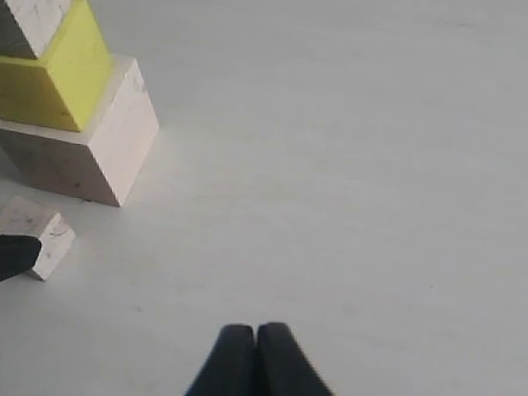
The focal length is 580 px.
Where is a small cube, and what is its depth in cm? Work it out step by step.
Pixel: (26, 217)
Opposite edges: (4, 207), (62, 258)
Apparent size = √((62 − 4)² + (258 − 207)²) = 77 px
True size ≈ 5.3 cm
Distance from the camera = focal length × true size / apparent size = 580 × 5.3 / 77 = 39.9 cm
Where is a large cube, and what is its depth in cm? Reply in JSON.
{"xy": [93, 164], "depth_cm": 39.8}
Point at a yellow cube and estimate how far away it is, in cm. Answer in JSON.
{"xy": [52, 92], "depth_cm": 35.0}
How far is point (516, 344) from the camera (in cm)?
36.4
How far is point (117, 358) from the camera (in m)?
0.384
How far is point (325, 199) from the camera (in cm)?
43.3
